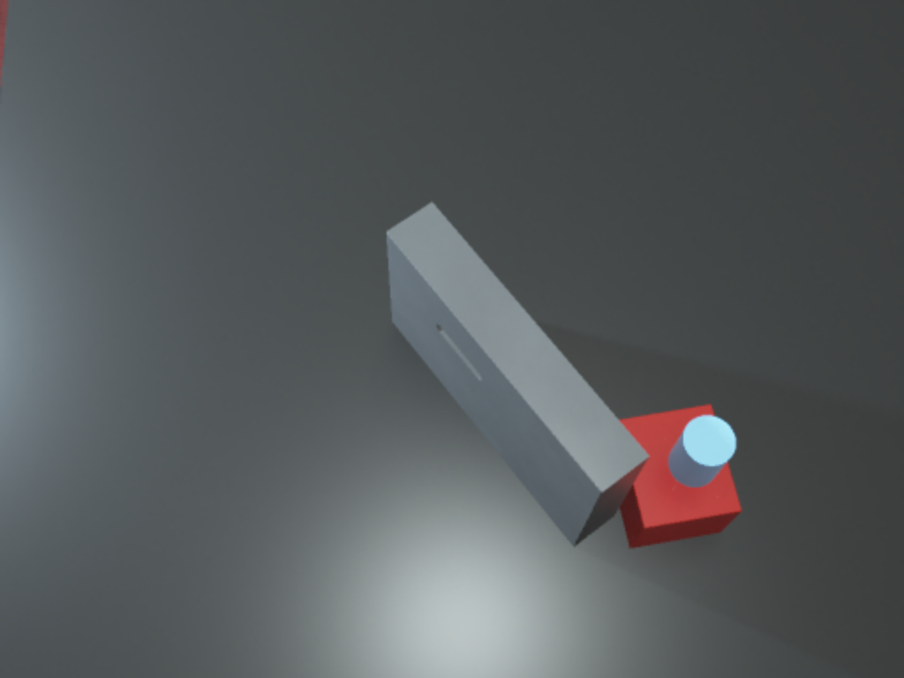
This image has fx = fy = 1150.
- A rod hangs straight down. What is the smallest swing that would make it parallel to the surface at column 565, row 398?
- ~90 degrees
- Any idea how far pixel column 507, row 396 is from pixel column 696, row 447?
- ~4.5 inches
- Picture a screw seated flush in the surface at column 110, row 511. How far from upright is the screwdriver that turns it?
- ~0 degrees
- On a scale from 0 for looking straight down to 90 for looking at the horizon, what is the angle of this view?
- ~23 degrees
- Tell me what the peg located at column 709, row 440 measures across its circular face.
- ~1.2 inches
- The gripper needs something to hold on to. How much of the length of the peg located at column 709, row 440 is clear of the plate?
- ~1.8 inches
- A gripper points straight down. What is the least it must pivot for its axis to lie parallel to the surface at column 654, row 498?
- ~90 degrees
